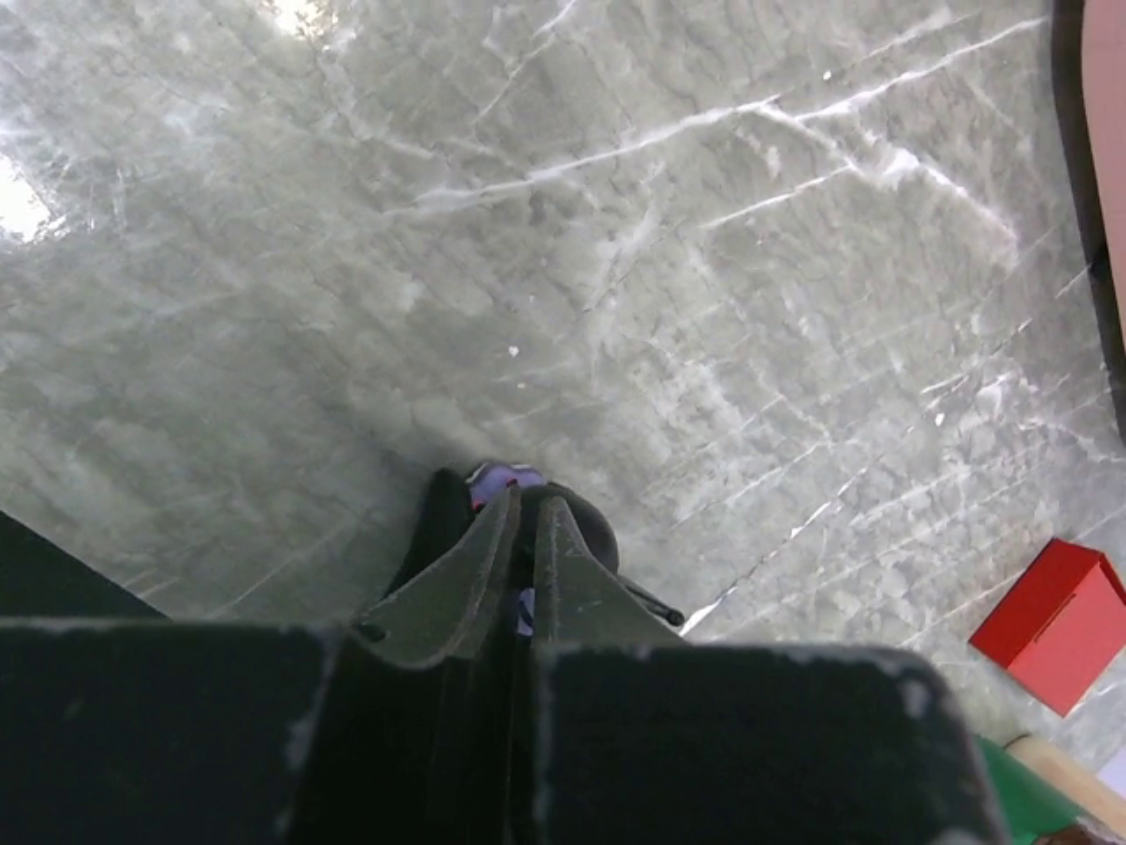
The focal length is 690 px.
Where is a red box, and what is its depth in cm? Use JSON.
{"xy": [1052, 632], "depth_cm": 39.2}
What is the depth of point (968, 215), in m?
0.258
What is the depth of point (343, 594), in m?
0.204
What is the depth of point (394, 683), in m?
0.049
